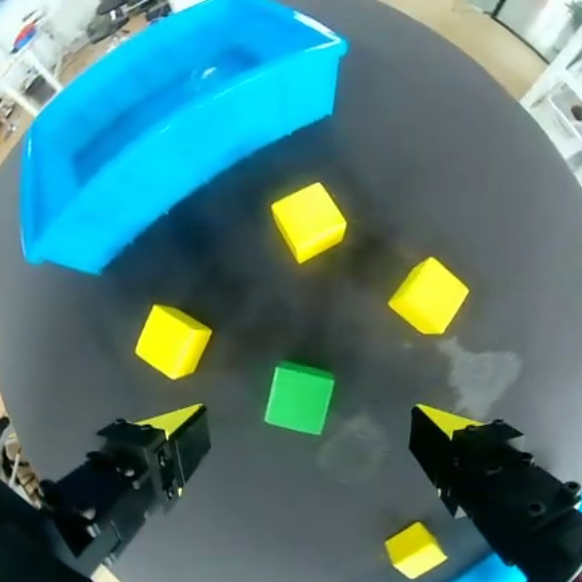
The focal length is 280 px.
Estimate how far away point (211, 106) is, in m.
0.11
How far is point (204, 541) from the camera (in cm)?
14.9
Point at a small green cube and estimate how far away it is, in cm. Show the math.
Location: (299, 397)
Opposite edges: (270, 391), (329, 406)
Apparent span = √((329 − 270)² + (406 − 391)²) = 61 px
Real span ≈ 2.9 cm
Distance from the camera = focal length × real span / apparent span = 280 × 2.9 / 61 = 13.3 cm
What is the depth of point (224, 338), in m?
0.16
